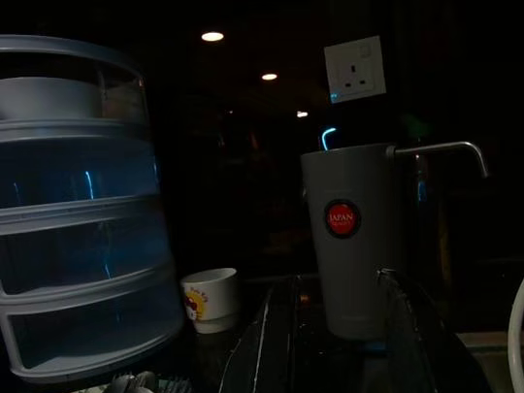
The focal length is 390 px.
**Question:** Verify: width of the wall socket > 20 cm? True or false?
**Answer:** False

**Question:** I'd like the distance from the camera to the wall socket. [cm] Roughly is fine. Digits only.
**Answer:** 57

